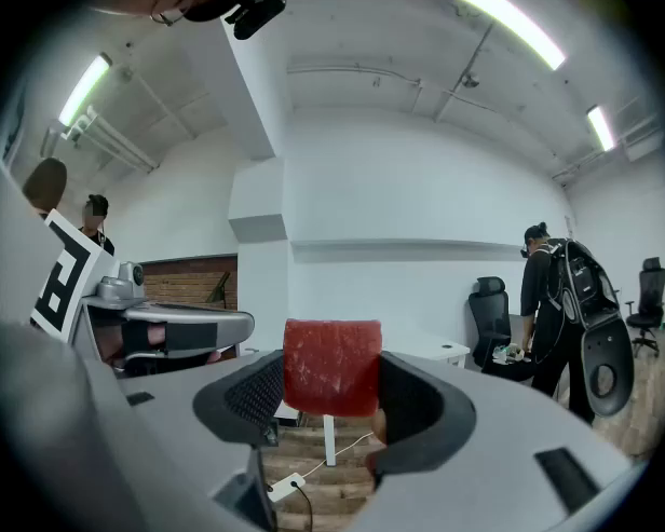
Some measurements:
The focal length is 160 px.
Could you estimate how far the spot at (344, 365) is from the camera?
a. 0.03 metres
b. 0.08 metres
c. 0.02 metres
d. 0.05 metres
b

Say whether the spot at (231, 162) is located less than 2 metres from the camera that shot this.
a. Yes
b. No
a

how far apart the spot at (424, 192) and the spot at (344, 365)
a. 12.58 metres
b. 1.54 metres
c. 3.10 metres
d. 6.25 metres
b

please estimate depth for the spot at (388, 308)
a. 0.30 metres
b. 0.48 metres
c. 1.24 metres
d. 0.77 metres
c

